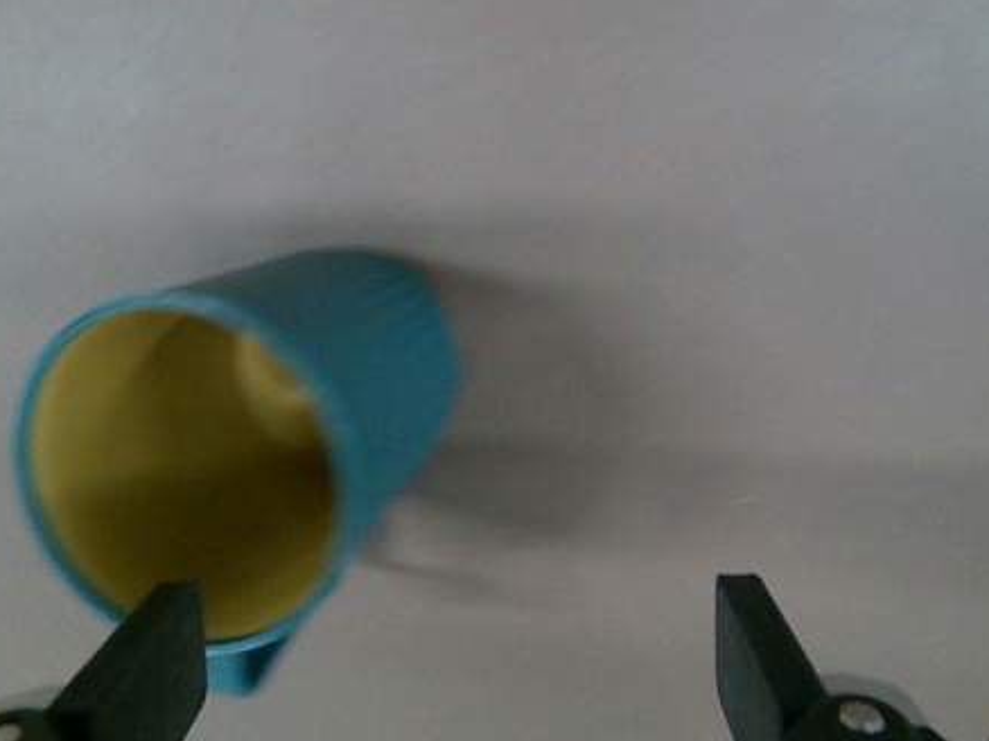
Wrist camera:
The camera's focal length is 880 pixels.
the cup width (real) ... 3.4 inches
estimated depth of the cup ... 10.5 inches
